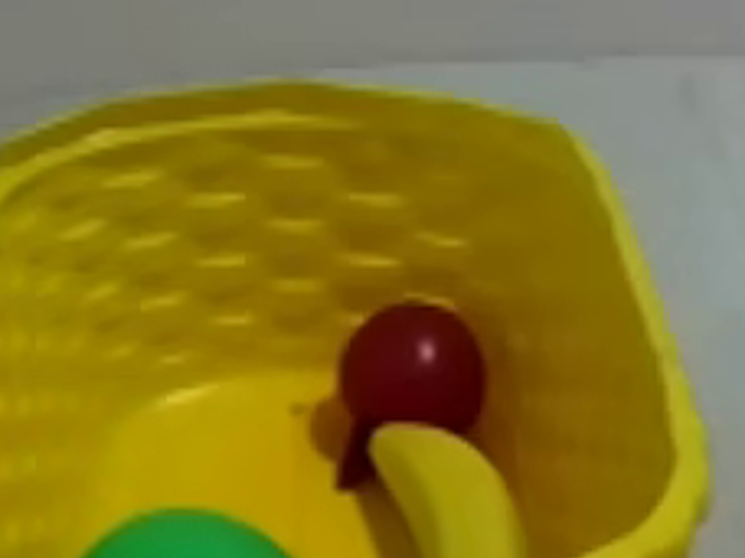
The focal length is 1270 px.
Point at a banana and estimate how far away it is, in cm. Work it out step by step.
Position in the image: (449, 487)
Edge pixels: (406, 520), (500, 482)
Size in pixels = sqrt((500 - 406)**2 + (520 - 482)**2) = 101 px
Real size ~ 3.0 cm
Depth = focal length * real size / size in pixels = 1270 * 3.0 / 101 = 37.7 cm
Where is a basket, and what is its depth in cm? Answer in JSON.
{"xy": [197, 223], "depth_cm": 44.9}
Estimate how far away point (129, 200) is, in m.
0.439
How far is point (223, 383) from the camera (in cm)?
47.3
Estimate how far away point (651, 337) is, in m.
0.288
